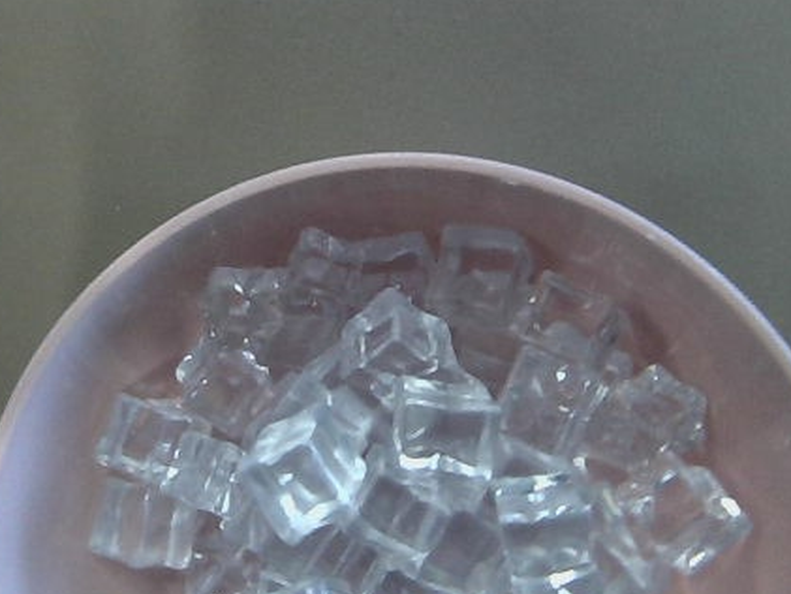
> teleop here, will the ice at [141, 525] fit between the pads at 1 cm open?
no
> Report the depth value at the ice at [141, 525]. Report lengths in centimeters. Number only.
25.0
